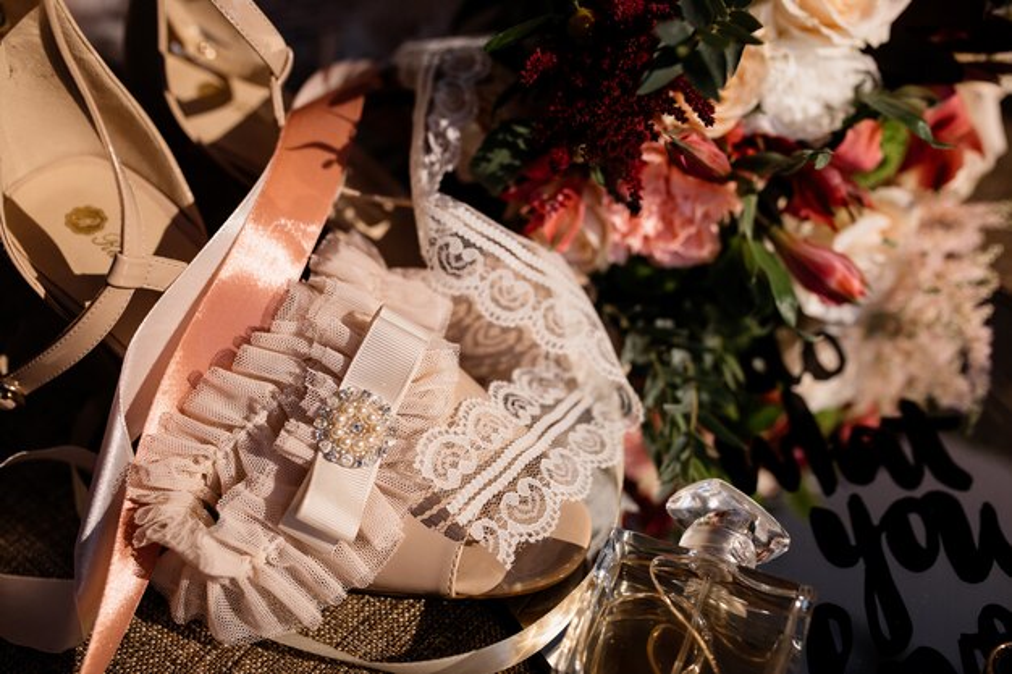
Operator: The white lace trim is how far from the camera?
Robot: 0.371m
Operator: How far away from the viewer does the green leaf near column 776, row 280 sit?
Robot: 0.376m
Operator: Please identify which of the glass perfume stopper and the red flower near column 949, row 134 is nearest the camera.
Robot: the glass perfume stopper
